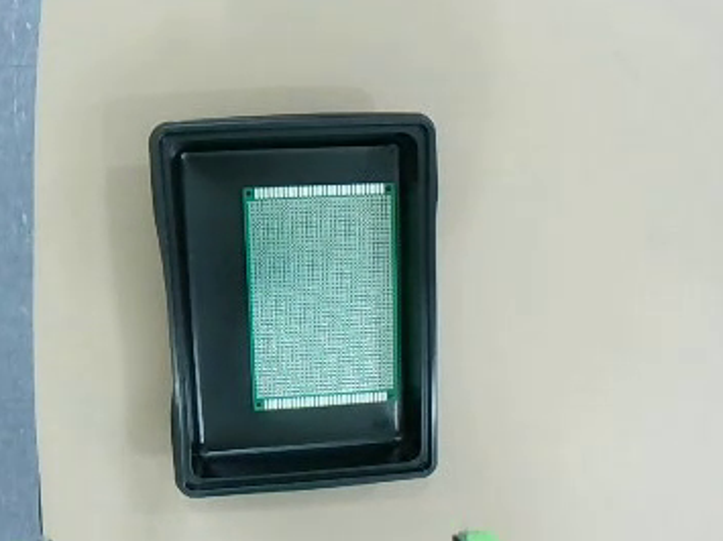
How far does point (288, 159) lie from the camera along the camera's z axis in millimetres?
374

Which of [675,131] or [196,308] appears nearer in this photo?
[196,308]

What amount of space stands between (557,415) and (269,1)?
289 mm

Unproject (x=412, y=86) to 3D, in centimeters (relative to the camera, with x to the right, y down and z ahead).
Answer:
(2.9, -9.9, 38.9)

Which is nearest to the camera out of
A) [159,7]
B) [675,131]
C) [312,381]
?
[159,7]

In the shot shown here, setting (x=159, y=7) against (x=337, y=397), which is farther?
(x=337, y=397)

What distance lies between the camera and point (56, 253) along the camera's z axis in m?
0.36

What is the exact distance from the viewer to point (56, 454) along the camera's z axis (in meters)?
0.37

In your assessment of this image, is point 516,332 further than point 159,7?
Yes

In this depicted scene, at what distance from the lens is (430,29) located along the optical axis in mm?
387

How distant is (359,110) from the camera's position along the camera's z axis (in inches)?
15.11

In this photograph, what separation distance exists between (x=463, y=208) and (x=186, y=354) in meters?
0.17

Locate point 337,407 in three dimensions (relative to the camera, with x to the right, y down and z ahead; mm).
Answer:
(-13, 75, 398)

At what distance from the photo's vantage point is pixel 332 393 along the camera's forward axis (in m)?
0.40

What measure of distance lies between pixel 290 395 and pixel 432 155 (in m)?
0.15

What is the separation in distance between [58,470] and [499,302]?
266 mm

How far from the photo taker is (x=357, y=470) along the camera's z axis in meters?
0.38

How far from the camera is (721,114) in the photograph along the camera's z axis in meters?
0.43

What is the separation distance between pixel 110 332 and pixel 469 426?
0.21 meters

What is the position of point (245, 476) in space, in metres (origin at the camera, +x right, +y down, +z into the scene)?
(-0.059, 0.108, 0.369)

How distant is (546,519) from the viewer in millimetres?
441

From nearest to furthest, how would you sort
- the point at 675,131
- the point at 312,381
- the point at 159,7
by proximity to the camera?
the point at 159,7
the point at 312,381
the point at 675,131

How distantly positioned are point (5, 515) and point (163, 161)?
1171 millimetres
